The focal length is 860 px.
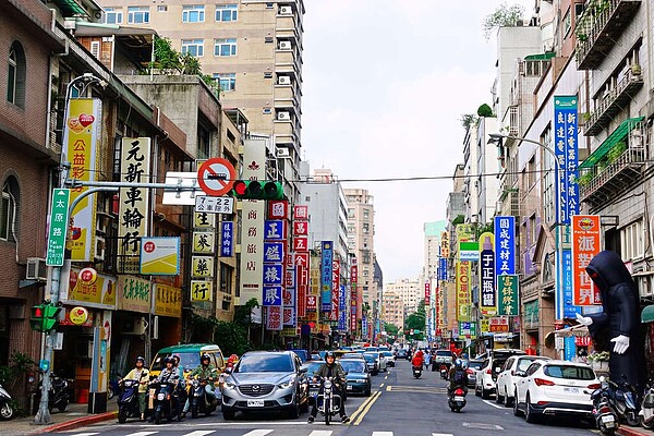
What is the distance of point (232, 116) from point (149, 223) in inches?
1048

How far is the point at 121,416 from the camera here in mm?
22453

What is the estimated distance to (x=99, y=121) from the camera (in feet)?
85.4

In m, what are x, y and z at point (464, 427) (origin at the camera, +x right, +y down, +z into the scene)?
(3.27, 4.98, 20.38)

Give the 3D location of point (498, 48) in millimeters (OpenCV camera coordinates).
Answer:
(14859, -14671, 74375)

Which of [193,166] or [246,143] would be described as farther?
[246,143]

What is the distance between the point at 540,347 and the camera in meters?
47.1

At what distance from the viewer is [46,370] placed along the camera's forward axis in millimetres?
21141

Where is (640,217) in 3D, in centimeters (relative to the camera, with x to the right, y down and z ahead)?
(1026, -2, 2812)

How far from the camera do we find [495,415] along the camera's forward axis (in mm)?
25250

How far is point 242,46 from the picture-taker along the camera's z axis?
2985 inches

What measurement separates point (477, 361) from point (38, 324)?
26.4 m

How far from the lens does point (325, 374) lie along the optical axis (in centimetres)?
2120

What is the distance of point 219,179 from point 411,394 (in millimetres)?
19024

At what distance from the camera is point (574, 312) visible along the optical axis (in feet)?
107

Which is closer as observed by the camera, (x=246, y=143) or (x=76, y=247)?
(x=76, y=247)

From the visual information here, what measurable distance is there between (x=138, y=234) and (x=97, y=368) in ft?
27.5

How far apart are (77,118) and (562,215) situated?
64.2 ft

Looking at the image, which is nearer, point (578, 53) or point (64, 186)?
point (64, 186)

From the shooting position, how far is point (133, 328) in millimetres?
34969

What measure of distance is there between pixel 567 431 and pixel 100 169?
59.1ft

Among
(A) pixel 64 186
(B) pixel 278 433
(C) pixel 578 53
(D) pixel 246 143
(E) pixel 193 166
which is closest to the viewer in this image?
(B) pixel 278 433

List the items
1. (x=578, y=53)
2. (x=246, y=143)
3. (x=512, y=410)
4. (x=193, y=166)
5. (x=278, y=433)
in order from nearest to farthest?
(x=278, y=433)
(x=512, y=410)
(x=578, y=53)
(x=193, y=166)
(x=246, y=143)
